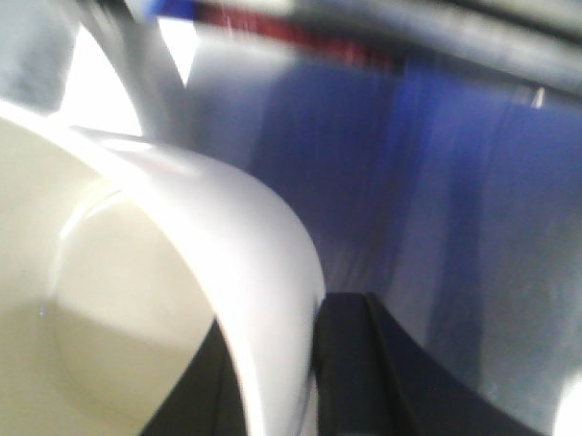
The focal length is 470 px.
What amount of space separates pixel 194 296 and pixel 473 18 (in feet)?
0.998

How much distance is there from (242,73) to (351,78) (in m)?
0.093

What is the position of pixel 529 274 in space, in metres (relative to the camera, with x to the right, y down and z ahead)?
(0.162, 0.038, 0.324)

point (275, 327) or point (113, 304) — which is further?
point (113, 304)

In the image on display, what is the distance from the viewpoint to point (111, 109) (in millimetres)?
411

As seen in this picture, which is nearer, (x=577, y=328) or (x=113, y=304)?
(x=113, y=304)

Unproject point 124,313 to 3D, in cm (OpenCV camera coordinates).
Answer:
(-5.7, 3.3, 16.6)

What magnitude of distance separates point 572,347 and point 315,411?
0.911ft

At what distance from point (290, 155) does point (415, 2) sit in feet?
0.490

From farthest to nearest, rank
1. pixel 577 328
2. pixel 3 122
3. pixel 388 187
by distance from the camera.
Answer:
1. pixel 388 187
2. pixel 577 328
3. pixel 3 122

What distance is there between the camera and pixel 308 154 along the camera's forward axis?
0.379 m

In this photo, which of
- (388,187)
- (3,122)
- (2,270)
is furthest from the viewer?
(388,187)

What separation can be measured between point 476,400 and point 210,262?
0.047 meters

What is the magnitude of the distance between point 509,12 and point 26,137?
331 mm

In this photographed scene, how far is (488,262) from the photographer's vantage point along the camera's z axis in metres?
0.331

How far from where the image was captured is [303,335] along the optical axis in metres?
0.097

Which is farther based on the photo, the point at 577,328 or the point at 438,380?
the point at 577,328

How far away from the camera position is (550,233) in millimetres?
331

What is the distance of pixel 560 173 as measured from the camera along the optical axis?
346 millimetres

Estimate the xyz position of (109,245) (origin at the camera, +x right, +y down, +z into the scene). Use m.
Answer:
(-0.064, 0.009, 0.168)

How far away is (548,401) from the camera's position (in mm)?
294

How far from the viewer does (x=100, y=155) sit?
8.3 centimetres

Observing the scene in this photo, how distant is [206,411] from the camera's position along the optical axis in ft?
0.238
